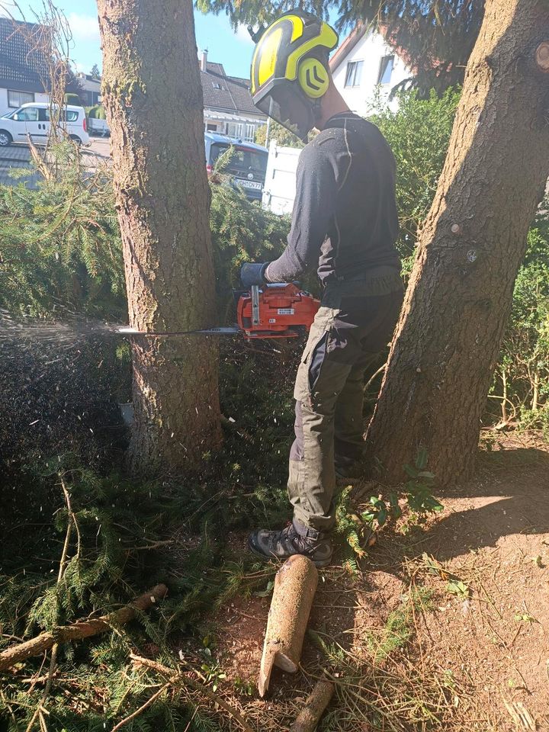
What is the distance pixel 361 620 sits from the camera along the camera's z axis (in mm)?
2252

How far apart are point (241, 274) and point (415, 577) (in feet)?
6.28

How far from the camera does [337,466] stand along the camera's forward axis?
3047 mm

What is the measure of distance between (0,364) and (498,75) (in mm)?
3389

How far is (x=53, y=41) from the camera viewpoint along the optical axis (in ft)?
17.0

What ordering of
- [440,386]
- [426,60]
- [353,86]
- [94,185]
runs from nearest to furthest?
[440,386] → [94,185] → [426,60] → [353,86]

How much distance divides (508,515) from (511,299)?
3.92 ft

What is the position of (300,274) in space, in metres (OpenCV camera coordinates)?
(0.13, -0.46, 2.45)

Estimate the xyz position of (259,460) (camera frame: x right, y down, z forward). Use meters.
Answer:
(-0.10, 0.64, 3.29)

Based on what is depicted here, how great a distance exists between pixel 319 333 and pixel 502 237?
1.13 meters

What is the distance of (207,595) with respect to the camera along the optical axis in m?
2.27

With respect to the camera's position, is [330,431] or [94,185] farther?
[94,185]

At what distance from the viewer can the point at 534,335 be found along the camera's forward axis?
3.96 metres

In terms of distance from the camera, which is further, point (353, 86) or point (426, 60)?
point (353, 86)

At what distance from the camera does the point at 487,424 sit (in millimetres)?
3955

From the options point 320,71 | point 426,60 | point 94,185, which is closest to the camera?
point 320,71

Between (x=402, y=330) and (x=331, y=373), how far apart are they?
2.18ft

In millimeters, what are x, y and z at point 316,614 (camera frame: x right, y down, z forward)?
(201, 1184, 2287)

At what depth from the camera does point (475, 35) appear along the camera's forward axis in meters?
6.39

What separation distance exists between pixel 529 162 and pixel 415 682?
258 cm

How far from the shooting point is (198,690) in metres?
1.92

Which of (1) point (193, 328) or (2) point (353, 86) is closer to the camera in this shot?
(1) point (193, 328)

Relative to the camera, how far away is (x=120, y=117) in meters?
2.49
